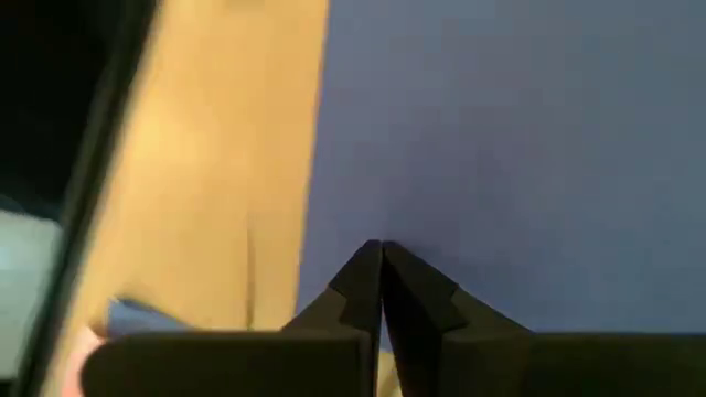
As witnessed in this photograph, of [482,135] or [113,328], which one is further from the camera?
[113,328]

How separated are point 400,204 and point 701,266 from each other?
0.08 metres

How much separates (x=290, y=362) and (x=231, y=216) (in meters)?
0.10

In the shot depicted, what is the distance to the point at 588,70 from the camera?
0.10 metres

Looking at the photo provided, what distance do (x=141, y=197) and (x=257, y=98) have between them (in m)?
0.06

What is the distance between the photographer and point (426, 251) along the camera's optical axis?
0.355 feet

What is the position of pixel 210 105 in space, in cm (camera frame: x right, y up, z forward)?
(-5.3, 3.5, 13.2)

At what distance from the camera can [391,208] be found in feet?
0.37

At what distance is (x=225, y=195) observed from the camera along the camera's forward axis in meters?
0.13

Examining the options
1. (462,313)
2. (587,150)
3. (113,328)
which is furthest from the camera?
(113,328)

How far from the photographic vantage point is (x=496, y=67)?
10.5 centimetres

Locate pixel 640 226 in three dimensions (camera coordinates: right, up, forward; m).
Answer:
(0.077, -0.007, 0.094)

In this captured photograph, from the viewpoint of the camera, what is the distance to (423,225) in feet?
0.36

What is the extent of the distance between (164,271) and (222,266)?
2.6cm

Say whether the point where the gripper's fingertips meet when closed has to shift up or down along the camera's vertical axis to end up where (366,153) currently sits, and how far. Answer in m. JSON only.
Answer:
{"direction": "up", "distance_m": 0.033}

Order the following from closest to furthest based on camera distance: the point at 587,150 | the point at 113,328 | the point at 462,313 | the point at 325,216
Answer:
the point at 462,313, the point at 587,150, the point at 325,216, the point at 113,328

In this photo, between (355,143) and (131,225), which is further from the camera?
(131,225)

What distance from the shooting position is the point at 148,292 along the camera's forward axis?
0.14 metres

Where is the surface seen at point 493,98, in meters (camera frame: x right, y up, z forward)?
(0.042, 0.030, 0.105)

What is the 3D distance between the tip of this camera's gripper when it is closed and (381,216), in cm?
1.3

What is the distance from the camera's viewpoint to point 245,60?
0.423ft

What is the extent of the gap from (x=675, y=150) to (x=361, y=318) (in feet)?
0.31

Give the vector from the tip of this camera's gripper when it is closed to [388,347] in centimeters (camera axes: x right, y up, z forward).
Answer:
(0.1, -2.8, 0.2)

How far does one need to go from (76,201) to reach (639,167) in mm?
200

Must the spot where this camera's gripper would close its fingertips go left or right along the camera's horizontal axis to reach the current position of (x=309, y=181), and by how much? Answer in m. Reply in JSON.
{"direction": "left", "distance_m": 0.025}

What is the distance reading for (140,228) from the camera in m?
0.14
